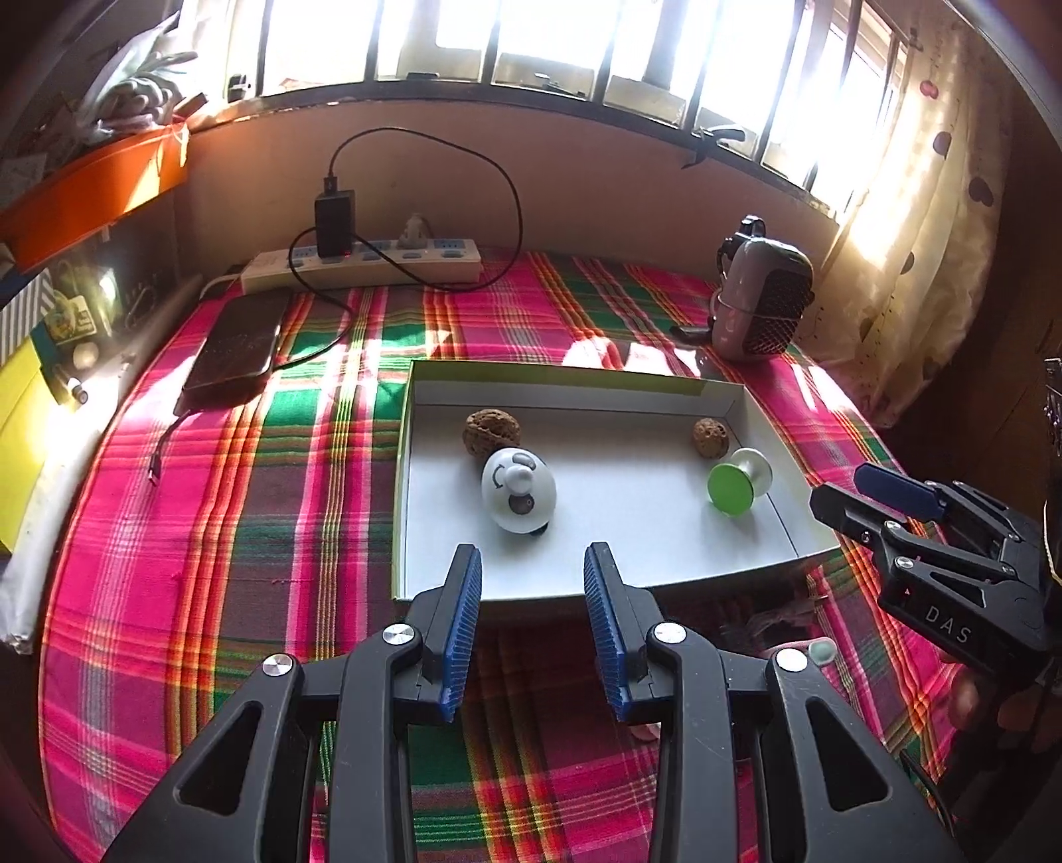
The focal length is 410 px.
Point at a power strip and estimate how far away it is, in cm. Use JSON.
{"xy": [448, 261], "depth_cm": 37.2}
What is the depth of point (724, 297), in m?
0.344
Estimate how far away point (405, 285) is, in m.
0.373
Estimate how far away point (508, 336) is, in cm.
33.0
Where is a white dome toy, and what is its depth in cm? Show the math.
Location: (518, 483)
Endpoints: (518, 448), (518, 533)
Span in the image = 533 − 448 = 85 px
Actual span ≈ 4.3 cm
Distance = focal length × actual span / span in the image = 410 × 4.3 / 85 = 20.7 cm
